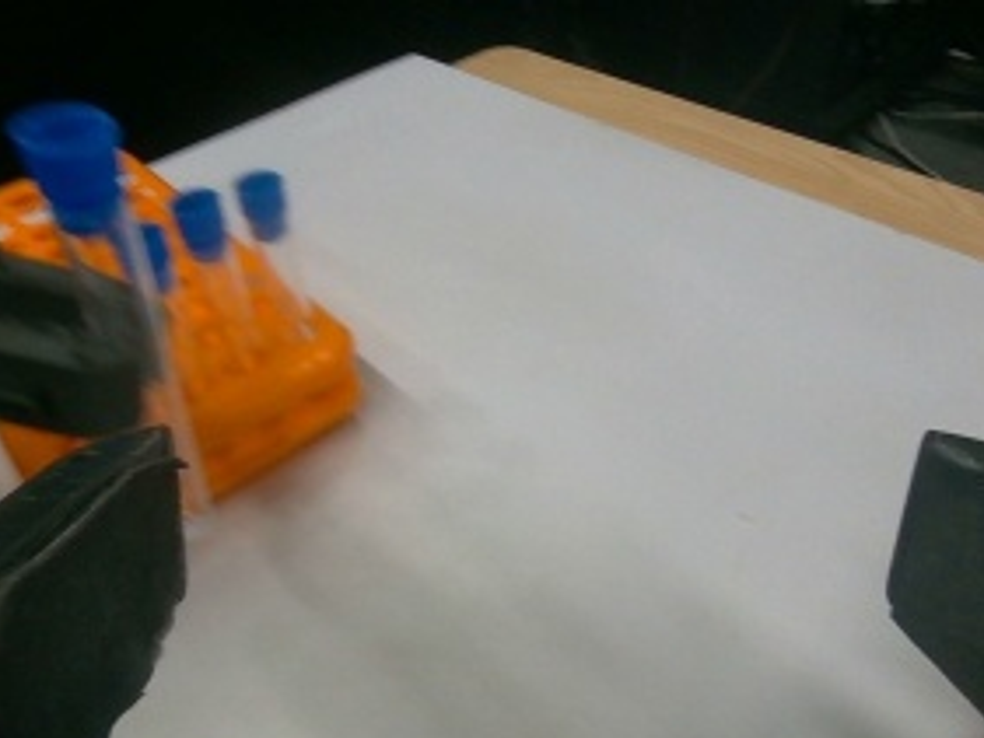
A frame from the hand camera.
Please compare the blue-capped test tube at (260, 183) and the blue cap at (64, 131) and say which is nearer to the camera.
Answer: The blue cap is closer.
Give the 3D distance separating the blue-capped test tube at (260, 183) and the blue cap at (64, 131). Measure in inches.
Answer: Around 5 inches.
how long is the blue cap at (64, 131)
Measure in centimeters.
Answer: around 2 centimeters
